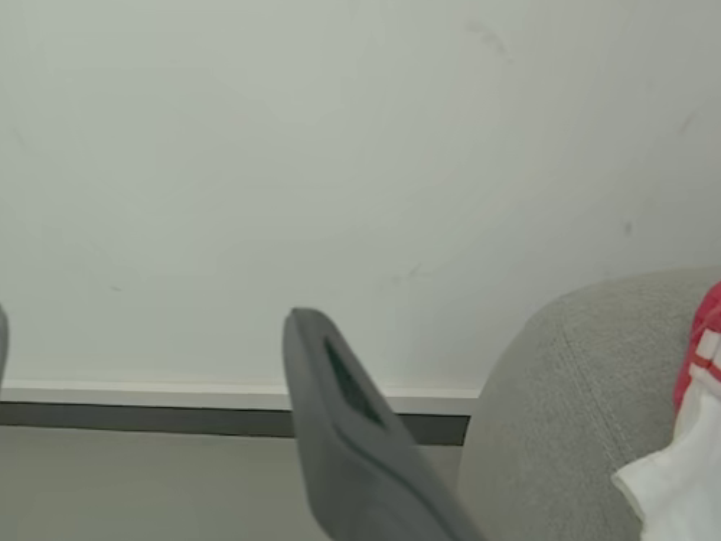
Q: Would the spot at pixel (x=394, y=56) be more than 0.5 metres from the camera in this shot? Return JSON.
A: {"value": true}
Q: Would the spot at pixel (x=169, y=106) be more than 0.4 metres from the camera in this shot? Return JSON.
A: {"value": true}
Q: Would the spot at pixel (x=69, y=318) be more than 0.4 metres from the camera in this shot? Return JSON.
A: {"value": true}
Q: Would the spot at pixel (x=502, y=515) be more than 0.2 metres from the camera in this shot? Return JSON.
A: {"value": true}
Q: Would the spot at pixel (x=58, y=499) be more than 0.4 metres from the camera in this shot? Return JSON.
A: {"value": true}
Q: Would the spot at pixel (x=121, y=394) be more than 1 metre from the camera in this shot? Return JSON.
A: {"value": false}
